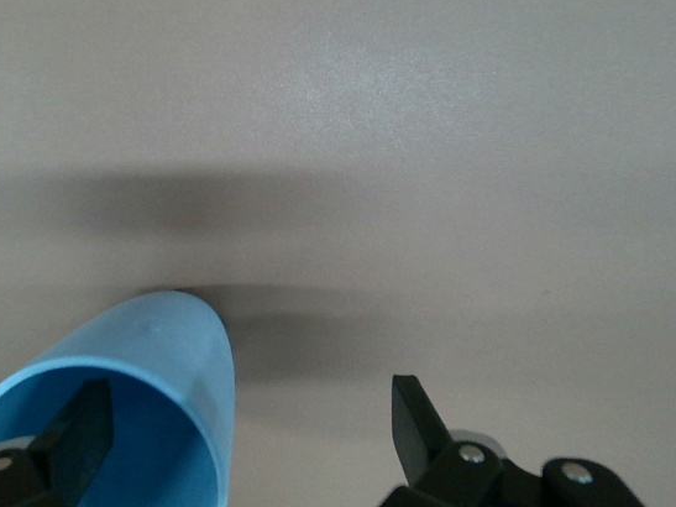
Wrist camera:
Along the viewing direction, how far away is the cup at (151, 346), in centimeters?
15.4 centimeters

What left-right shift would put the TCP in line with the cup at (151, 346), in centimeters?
Left: 3.2 centimeters

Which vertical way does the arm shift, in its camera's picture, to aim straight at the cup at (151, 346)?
Up

